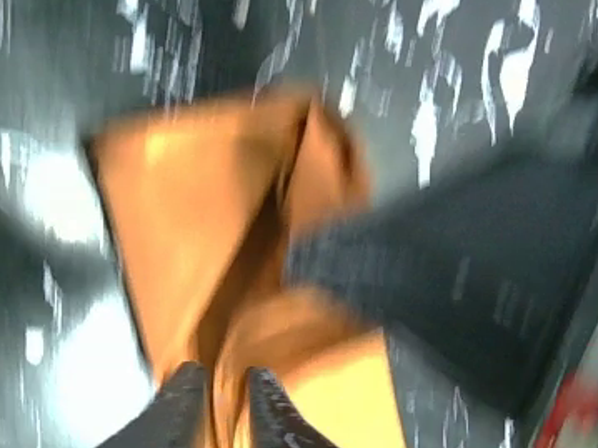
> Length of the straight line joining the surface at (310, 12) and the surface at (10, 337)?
~145 mm
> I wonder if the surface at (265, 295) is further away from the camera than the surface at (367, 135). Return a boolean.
False
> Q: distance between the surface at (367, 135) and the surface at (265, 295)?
They're about 73 mm apart.
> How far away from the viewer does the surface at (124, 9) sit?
Estimated at 199 mm.
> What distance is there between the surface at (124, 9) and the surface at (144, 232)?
My estimate is 67 mm.
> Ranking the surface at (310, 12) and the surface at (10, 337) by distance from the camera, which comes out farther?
The surface at (310, 12), by depth.
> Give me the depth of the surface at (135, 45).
It's about 202 mm away.
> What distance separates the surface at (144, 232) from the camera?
Roughly 194 mm from the viewpoint.
